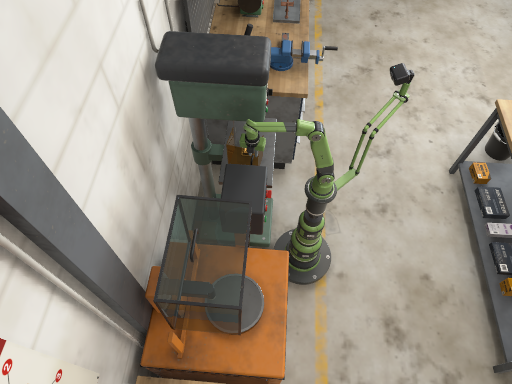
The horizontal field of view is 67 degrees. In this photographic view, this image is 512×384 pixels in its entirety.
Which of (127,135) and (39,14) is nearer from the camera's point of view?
(39,14)

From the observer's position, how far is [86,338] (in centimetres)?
127.6

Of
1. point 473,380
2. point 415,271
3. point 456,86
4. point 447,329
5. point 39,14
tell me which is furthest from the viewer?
point 456,86

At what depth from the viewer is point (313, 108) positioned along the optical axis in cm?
358.8

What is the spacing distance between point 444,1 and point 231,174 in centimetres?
417.4

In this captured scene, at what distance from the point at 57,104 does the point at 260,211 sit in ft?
3.002

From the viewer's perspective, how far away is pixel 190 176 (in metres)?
2.748

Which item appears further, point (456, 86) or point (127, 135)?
point (456, 86)

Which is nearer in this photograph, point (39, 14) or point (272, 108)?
point (39, 14)

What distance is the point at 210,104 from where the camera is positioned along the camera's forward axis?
69.26 inches

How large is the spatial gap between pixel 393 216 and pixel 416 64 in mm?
1846

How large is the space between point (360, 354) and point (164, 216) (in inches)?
60.06

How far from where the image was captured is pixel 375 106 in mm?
3607

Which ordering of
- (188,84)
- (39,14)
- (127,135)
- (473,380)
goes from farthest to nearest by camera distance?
(473,380) > (188,84) > (127,135) > (39,14)

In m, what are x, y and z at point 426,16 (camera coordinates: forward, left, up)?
(4.342, -1.930, 1.986)

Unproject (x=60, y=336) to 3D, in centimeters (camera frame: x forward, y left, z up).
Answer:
(110.8, 56.5, -41.8)

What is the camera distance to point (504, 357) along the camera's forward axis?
91.95 inches

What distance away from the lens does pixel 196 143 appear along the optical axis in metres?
2.114

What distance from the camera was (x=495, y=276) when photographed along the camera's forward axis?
2584mm

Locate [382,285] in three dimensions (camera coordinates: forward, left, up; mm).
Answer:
(2704, -892, -659)

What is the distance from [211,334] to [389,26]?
3.893 meters

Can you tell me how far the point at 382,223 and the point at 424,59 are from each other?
2043mm

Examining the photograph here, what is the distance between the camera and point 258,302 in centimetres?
180.2
